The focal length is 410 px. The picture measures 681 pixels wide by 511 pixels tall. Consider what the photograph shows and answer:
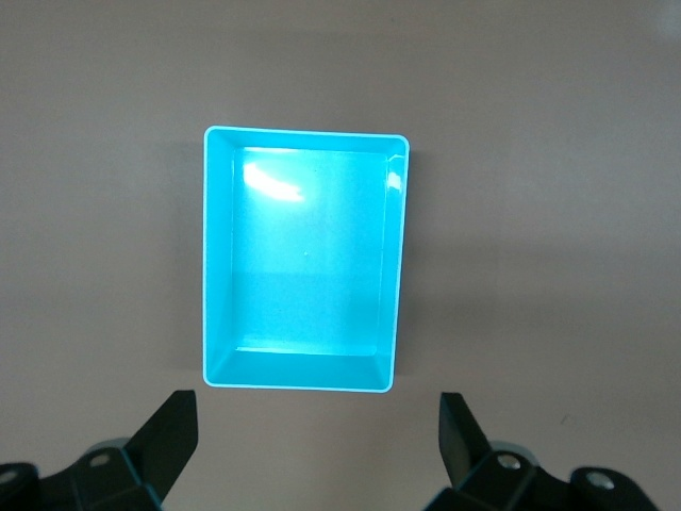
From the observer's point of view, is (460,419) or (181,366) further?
(181,366)

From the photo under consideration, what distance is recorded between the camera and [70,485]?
100mm

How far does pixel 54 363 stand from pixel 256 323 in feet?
1.02

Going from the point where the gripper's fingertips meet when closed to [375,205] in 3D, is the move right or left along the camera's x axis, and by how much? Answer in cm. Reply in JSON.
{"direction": "right", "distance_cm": 5.5}

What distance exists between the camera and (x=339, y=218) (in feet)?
1.97

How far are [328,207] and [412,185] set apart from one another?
12.5 centimetres

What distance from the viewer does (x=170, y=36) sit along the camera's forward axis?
55.6 cm

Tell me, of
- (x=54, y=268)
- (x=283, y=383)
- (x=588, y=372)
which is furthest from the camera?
(x=588, y=372)

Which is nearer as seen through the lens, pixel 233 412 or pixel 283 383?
pixel 283 383

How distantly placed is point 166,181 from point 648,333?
76.3cm

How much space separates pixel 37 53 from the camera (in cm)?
55.4

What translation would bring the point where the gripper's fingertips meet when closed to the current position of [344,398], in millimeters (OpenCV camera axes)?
(11, 152, 472)

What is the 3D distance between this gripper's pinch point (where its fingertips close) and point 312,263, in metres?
0.45

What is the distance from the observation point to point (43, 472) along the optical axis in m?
0.64

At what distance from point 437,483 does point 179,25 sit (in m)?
0.78

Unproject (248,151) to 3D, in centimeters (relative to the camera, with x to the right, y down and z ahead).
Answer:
(-13.5, -15.3, 58.2)

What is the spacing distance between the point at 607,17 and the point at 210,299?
665mm

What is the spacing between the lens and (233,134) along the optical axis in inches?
19.90

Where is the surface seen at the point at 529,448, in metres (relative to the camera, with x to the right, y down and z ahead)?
(0.298, 0.303, 0.657)

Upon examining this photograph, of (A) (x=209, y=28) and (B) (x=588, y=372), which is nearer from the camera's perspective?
(A) (x=209, y=28)

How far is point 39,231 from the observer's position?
0.59 m

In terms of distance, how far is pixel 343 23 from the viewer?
56.1cm

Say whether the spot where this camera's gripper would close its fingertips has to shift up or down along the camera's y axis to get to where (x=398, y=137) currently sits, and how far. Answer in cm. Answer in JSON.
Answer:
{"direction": "up", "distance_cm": 20.6}

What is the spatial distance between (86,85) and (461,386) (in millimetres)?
696

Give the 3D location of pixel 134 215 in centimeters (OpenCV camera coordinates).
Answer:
(-30.0, -6.4, 58.8)

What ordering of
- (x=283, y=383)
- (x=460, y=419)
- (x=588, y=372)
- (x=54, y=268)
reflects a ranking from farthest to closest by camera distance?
(x=588, y=372), (x=54, y=268), (x=283, y=383), (x=460, y=419)

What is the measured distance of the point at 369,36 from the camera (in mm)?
564
